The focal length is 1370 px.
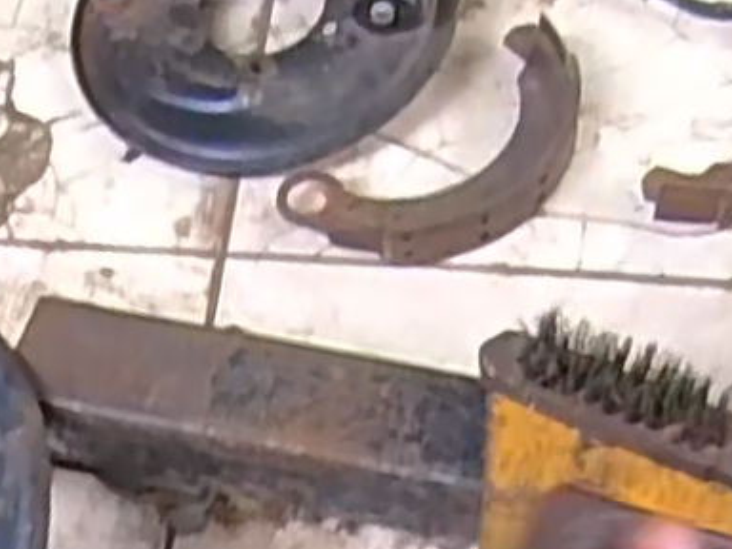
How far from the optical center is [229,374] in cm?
64.6

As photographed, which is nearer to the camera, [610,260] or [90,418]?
[90,418]

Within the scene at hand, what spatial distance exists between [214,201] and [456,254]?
0.166m

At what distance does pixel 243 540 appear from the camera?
2.535 feet

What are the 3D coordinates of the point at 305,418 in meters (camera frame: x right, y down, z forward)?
(-0.028, 0.067, 0.631)

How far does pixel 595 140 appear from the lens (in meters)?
0.924

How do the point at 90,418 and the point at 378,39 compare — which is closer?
the point at 90,418

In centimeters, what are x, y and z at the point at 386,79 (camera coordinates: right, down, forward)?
(1.3, -12.9, 91.3)

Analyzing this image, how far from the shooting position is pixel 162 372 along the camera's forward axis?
2.123 ft

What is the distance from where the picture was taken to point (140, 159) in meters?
0.924

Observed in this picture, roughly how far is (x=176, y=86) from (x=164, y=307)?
16.1 cm

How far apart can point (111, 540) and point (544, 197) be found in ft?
1.136

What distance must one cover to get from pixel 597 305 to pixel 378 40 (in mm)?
230

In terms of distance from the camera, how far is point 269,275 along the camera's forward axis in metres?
0.876

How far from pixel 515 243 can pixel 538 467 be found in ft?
0.939

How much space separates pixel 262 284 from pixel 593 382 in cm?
33.0

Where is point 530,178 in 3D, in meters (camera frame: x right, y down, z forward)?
(0.105, -0.061, 0.878)

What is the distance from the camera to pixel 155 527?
2.569 feet

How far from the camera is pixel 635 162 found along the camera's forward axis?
0.911 m

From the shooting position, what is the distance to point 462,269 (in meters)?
0.870
